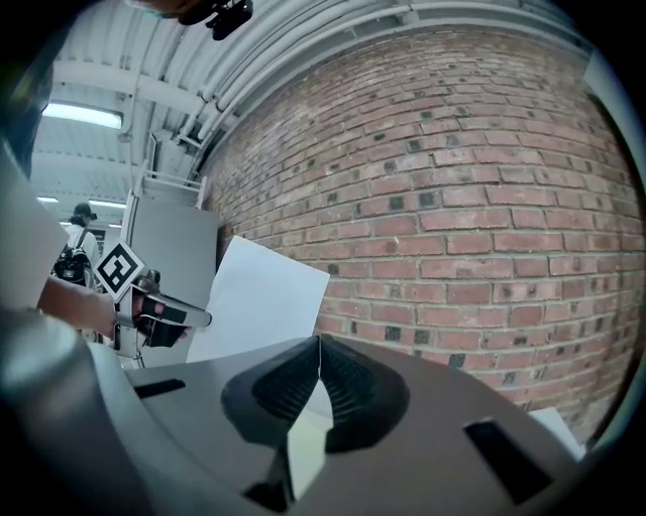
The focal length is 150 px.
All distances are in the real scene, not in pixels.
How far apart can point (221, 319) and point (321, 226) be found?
393mm

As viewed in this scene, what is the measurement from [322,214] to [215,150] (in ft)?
6.24

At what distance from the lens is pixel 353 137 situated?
444mm

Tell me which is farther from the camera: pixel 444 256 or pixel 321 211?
pixel 321 211

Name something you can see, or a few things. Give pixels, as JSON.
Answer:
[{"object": "sheet", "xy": [257, 303]}]

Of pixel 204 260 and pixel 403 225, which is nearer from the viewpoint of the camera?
pixel 403 225

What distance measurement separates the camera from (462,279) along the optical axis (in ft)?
0.93

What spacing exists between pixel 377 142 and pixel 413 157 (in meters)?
0.13

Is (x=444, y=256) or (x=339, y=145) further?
(x=339, y=145)

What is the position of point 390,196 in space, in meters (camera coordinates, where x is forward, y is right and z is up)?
(0.384, 0.187, 0.177)

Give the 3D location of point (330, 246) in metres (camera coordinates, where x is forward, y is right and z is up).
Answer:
(0.481, 0.025, 0.043)

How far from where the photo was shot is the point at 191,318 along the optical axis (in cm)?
17.6

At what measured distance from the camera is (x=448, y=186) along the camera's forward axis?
0.982 feet

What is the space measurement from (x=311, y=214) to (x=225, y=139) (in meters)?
1.64

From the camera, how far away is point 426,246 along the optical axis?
0.33 m

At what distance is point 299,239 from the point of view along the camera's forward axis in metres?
0.55

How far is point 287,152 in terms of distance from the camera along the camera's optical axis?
0.62m

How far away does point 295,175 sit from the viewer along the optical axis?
1.909ft
